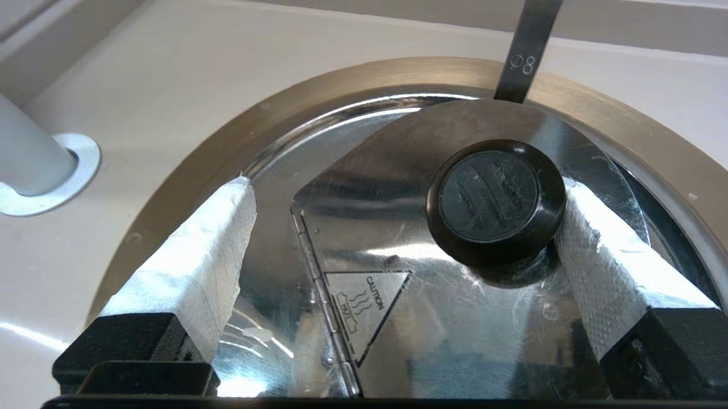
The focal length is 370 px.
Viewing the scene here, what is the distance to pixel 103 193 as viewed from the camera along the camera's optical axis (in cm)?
20.0

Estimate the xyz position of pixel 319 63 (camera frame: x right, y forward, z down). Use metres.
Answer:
(-0.031, 0.252, -0.100)

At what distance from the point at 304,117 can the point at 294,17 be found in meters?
0.13

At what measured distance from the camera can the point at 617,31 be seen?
9.16 inches

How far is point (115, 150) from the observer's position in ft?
0.71

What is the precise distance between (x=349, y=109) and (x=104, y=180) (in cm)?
14.3

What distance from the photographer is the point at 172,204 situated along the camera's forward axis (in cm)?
17.8

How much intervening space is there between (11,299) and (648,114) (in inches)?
13.40

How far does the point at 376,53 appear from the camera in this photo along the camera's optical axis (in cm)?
25.3

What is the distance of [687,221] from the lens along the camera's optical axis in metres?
0.16

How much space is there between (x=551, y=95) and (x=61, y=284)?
0.27 meters

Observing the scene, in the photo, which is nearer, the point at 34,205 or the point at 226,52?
the point at 34,205

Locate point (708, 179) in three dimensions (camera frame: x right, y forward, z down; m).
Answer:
(0.155, 0.165, -0.013)

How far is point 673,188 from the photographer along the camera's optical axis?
16.5 cm

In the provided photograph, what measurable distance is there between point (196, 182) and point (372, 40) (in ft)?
0.53

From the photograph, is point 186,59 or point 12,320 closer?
point 12,320

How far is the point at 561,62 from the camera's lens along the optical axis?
23.6cm

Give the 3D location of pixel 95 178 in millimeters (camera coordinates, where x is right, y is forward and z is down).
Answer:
(-152, 206, -17)

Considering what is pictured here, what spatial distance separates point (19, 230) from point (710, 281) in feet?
1.07

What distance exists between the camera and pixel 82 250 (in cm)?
18.3

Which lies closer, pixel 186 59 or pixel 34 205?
pixel 34 205
